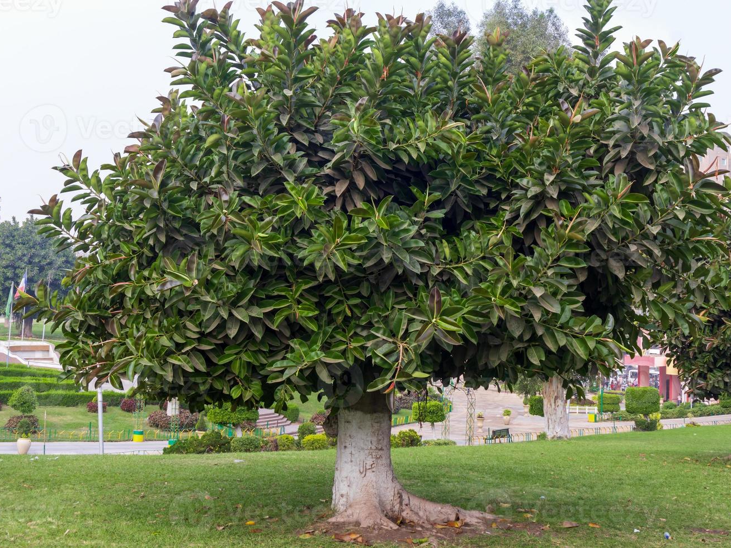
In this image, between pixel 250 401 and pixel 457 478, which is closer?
pixel 250 401

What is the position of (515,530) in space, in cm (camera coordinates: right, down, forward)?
(207, 354, 916)

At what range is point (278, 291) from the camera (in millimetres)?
7318

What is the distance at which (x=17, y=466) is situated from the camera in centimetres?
1400

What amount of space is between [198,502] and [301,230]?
17.6 ft

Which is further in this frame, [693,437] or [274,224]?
[693,437]

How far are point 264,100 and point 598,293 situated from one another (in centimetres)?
476

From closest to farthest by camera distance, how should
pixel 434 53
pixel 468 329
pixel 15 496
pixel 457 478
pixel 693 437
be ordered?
pixel 468 329 → pixel 434 53 → pixel 15 496 → pixel 457 478 → pixel 693 437

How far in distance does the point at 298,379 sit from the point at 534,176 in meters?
3.40

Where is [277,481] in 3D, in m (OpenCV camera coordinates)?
(-1.73, 4.10, 13.22)

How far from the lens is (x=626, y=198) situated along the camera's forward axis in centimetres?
684

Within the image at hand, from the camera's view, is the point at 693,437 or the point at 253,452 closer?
the point at 253,452

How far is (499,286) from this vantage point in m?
6.58

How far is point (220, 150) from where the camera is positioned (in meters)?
7.36

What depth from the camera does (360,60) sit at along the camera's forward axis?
7.71m

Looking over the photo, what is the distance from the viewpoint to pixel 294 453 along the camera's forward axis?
69.2 ft

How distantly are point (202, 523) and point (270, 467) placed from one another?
22.2 feet

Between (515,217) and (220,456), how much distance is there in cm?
1406

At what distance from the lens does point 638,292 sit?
7.31 metres

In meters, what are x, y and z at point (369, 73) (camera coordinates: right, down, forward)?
(0.05, -2.17, 7.24)

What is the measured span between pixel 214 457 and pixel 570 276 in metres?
13.9

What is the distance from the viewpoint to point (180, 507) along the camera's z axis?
10.1 m

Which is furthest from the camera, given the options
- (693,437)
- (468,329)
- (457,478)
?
(693,437)
